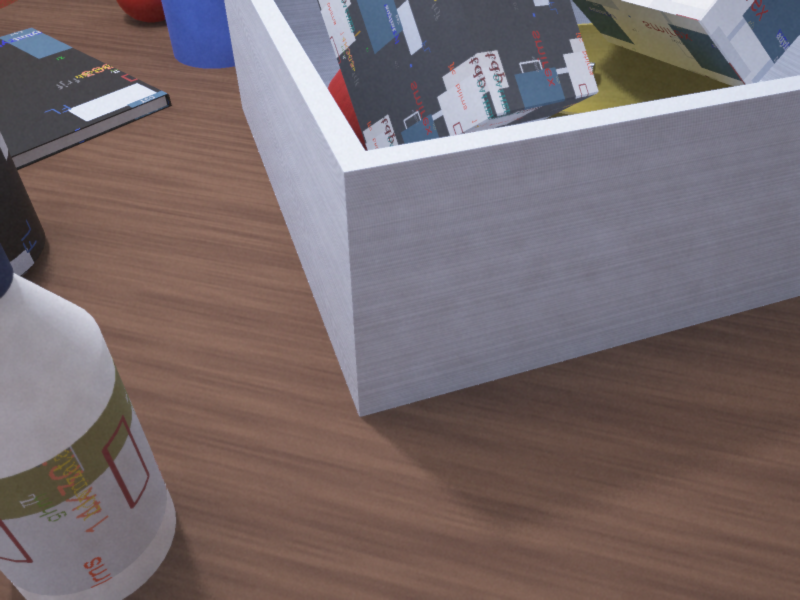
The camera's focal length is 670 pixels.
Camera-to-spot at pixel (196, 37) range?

I'd estimate 52.9 cm.

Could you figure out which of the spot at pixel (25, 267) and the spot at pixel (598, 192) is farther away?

The spot at pixel (25, 267) is further away.

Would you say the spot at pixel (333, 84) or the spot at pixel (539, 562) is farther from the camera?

The spot at pixel (333, 84) lies farther out.

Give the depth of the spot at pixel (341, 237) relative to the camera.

I'd say 23.2 cm.

